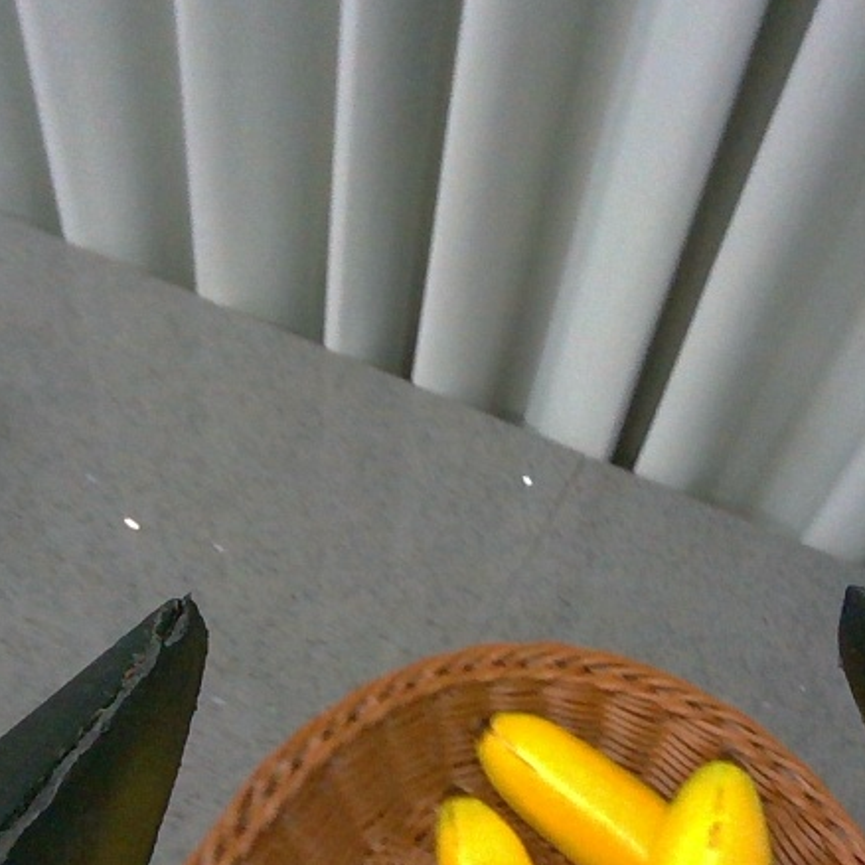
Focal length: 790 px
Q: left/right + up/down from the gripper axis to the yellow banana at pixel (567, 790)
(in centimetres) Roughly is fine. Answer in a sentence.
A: It's 4 centimetres to the right and 20 centimetres down in the gripper's frame.
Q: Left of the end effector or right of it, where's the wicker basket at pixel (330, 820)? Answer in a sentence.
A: From the hand's current position, the wicker basket at pixel (330, 820) is to the left.
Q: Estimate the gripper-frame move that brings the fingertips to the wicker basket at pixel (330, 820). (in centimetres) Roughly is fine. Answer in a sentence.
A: It's 5 centimetres to the left, 21 centimetres down and 11 centimetres forward.
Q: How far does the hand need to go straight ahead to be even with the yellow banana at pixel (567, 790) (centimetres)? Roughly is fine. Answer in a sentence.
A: In the pointing direction, the distance still to close between the jaws and the yellow banana at pixel (567, 790) is 12 centimetres.
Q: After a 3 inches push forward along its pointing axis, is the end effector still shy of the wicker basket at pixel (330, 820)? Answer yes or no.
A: yes
